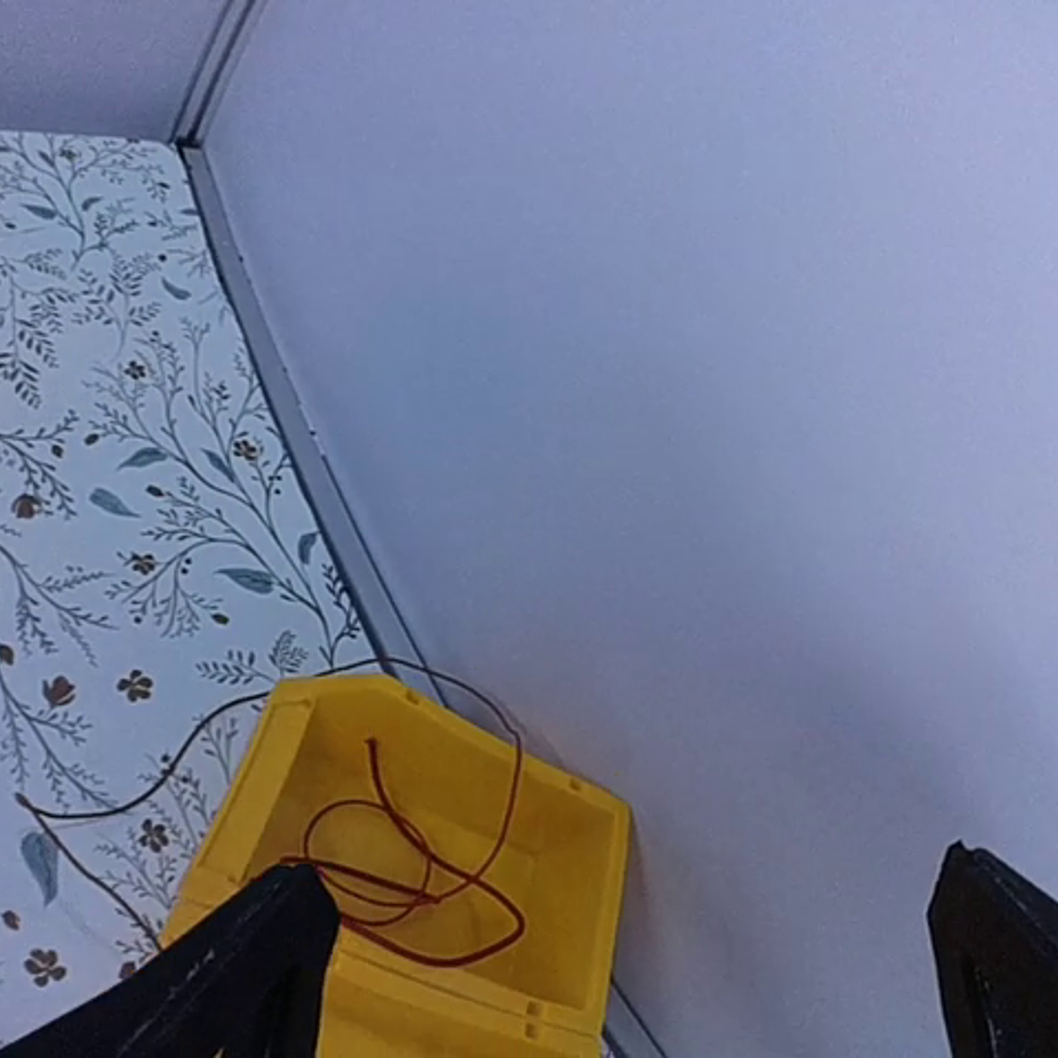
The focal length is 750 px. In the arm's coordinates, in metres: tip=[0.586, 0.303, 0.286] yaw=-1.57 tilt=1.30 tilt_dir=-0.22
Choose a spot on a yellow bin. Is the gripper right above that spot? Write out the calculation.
Yellow bin: pixel (530, 1001)
Where the gripper would land: (243, 1012)
Gap right in the image: about 0.098 m
Gap up in the image: about 0.018 m
Image right, in the arm's axes = (cos(yaw), sin(yaw)) = (cos(-1.57), sin(-1.57)) = (0.001, -1.000)
Image up, in the arm's axes = (-sin(yaw), cos(yaw)) = (1.000, 0.001)
Move = gap right * image right + gap up * image up = 0.098 * (0.001, -1.000) + 0.018 * (1.000, 0.001) = (0.018, -0.098) m
New position = tip + move = (0.586, 0.303) + (0.018, -0.098) = (0.604, 0.205) m
Length of the move = sqrt(0.018^2 + (-0.098)^2) = 0.100 m
Lined up (within 0.02 m)? 0.100 >= 0.02, so no
